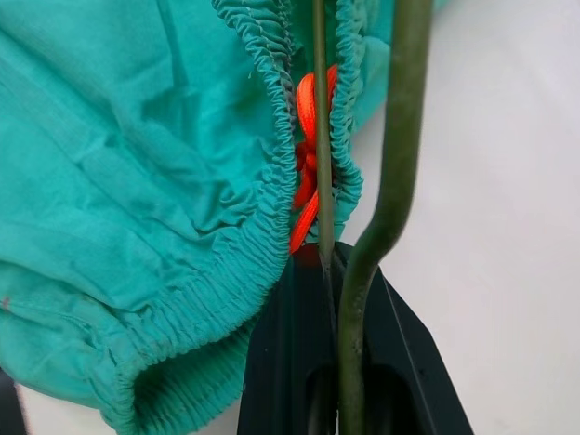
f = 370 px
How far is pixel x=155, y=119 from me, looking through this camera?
4.7 in
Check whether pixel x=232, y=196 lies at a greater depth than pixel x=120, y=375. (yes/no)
yes
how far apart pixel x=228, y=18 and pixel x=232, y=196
1.9 in
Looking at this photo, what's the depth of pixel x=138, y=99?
4.7 in
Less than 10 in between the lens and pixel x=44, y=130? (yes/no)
yes
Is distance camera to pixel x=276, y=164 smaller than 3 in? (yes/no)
no
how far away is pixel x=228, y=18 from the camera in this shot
3.7 in
